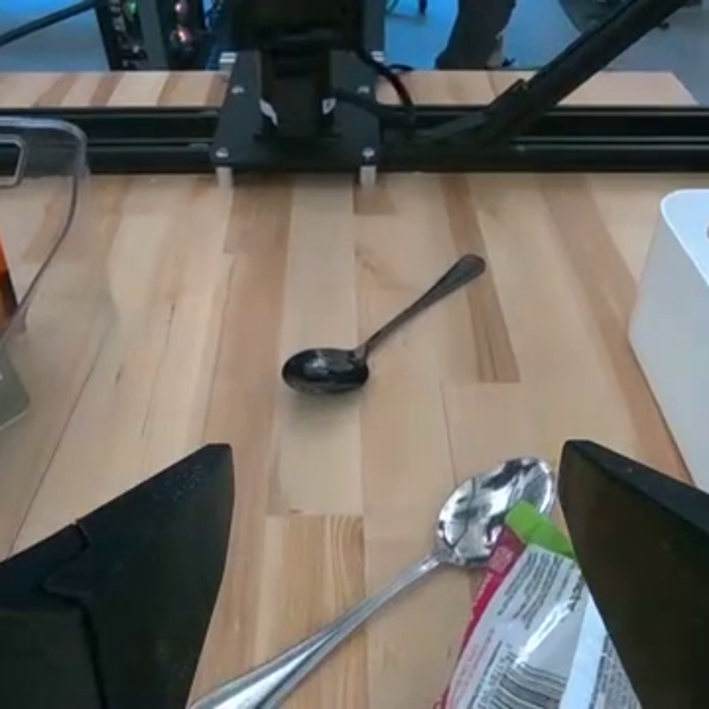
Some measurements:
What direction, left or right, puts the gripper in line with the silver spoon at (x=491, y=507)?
My answer: right.
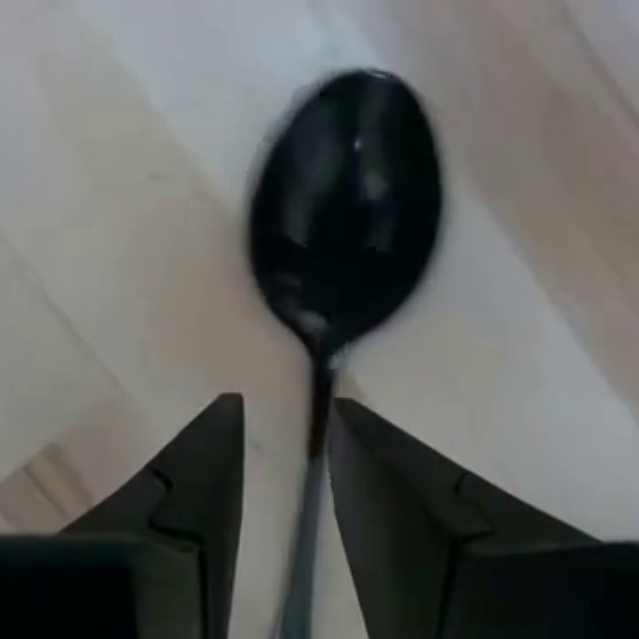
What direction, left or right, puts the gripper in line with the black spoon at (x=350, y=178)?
My answer: right.
